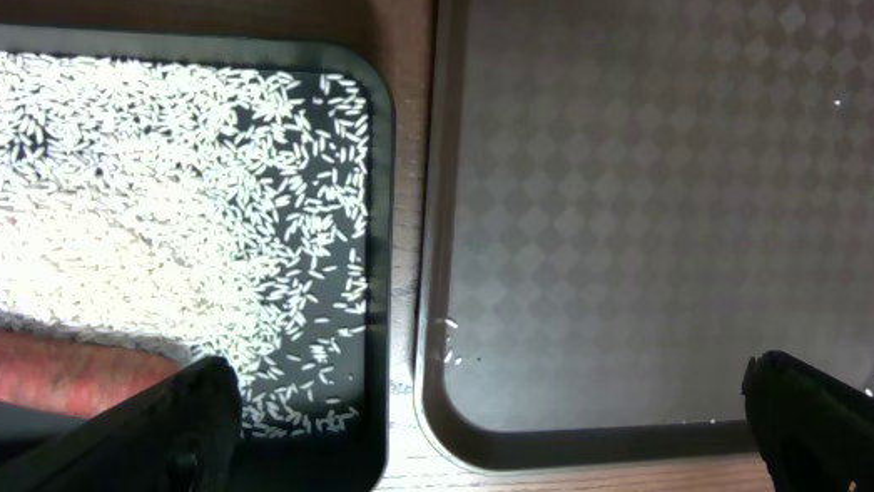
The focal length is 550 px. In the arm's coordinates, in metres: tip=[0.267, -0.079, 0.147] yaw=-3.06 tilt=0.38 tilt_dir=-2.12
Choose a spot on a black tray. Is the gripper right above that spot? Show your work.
Black tray: pixel (724, 51)
Where the gripper would land: (408, 215)
Offset right in the image ≈ 0.153 m
Offset up in the image ≈ 0.077 m
Image right, in the arm's axes = (cos(yaw), sin(yaw)) = (cos(-3.06), sin(-3.06)) = (-0.997, -0.082)
Image up, in the arm's axes = (-sin(yaw), cos(yaw)) = (0.082, -0.997)
Move = offset right * image right + offset up * image up = 0.153 * (-0.997, -0.082) + 0.077 * (0.082, -0.997) = (-0.146, -0.089) m
Target = tip + move = (0.267, -0.079) + (-0.146, -0.089) = (0.121, -0.168) m
Length of the move = sqrt((-0.146)^2 + (-0.089)^2) = 0.171 m
Lined up (within 0.02 m)? 0.171 >= 0.02, so no
